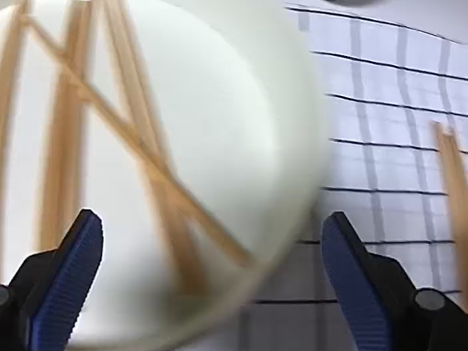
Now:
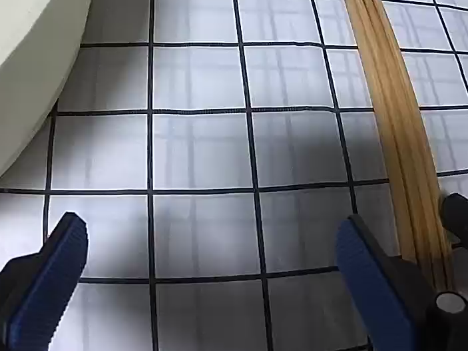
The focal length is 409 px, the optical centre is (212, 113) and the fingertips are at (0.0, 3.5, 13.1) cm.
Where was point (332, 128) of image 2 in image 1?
[425, 256]
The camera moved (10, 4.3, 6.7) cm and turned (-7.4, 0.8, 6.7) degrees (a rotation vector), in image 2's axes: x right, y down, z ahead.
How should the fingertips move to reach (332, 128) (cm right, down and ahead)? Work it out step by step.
Match in image 1: (425, 256)
Lens distortion: too large to triangulate
Estimated depth ~ 19.9 cm
Right of the camera ~ 6.0 cm
Down from the camera ~ 0.7 cm
Offset = (right, down, depth) - fingertips = (6.0, 0.7, 19.9) - (0.0, 3.5, 13.1) = (6.0, -2.8, 6.8) cm
Between the fingers? no
